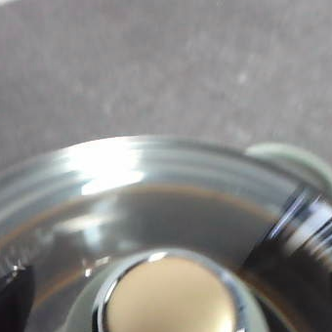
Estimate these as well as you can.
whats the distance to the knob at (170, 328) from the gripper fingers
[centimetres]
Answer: About 1.6cm.
